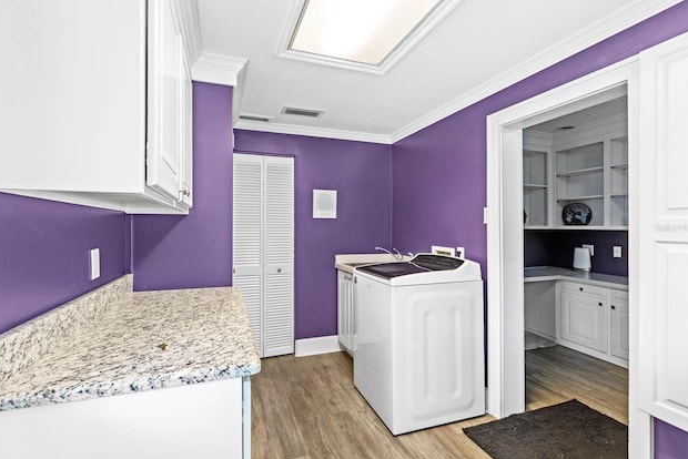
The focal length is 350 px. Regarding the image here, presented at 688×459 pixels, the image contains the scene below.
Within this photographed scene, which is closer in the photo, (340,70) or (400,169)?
(340,70)

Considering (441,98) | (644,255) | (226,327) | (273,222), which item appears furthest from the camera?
(273,222)

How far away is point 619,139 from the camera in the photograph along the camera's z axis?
3314 mm

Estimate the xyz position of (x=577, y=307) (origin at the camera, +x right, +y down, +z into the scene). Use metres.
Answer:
(2.31, 0.77, 3.46)

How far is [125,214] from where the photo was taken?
1869 mm

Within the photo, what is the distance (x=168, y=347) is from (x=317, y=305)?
2491mm

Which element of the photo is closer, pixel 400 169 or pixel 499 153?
pixel 499 153

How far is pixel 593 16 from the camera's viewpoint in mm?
1627

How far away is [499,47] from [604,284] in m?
2.47

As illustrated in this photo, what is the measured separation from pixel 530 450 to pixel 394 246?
2060 millimetres

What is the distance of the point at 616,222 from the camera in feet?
10.9

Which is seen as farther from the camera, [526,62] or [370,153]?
[370,153]

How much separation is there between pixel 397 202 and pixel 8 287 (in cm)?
310

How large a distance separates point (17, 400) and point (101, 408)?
16cm

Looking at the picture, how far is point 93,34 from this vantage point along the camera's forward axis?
0.82 metres

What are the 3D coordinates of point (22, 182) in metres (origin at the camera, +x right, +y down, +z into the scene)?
(-0.74, -0.11, 0.78)

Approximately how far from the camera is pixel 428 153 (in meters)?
3.05

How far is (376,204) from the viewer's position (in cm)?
368

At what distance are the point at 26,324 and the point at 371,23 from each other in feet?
5.75

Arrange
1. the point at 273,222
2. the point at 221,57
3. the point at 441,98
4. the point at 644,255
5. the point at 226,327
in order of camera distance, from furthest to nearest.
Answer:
the point at 273,222 > the point at 441,98 > the point at 221,57 > the point at 644,255 > the point at 226,327

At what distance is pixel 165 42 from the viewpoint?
107 cm

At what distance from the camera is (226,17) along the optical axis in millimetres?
1616

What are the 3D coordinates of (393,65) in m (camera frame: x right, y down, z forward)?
(0.30, -0.99, 2.09)
